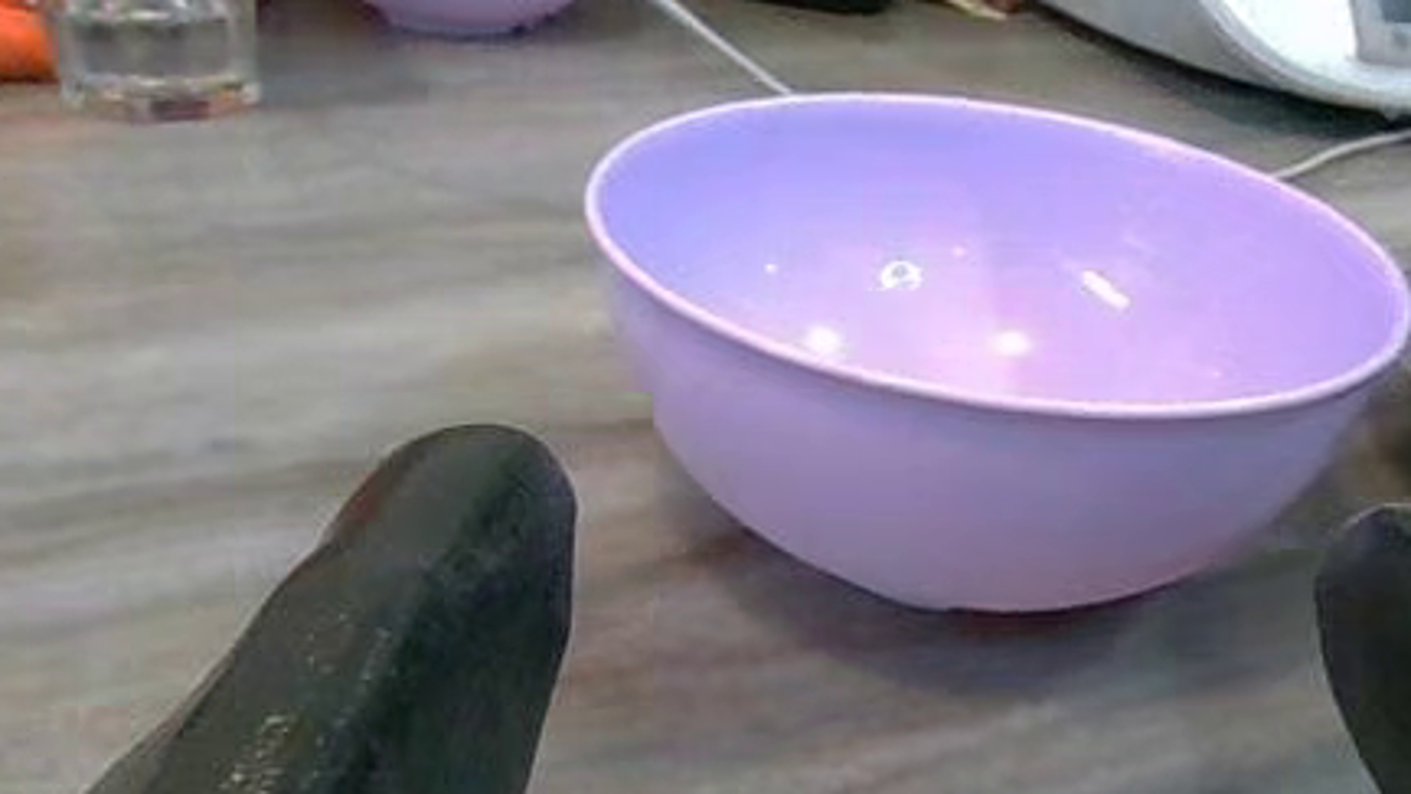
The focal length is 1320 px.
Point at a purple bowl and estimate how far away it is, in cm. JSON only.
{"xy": [994, 347], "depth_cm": 28.6}
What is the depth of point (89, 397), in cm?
26.3
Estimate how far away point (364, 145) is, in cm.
40.8
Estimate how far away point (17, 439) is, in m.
0.246
